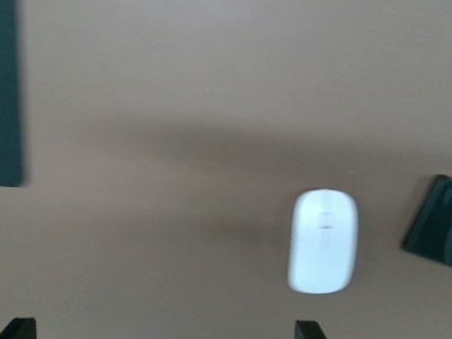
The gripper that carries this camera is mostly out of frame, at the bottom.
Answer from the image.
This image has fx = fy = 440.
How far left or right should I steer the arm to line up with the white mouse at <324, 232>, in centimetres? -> It's 13.7 cm to the right.
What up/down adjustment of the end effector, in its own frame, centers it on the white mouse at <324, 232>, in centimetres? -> Go 2.7 cm down.
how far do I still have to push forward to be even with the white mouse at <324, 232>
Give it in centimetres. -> Estimated 26.3 cm.
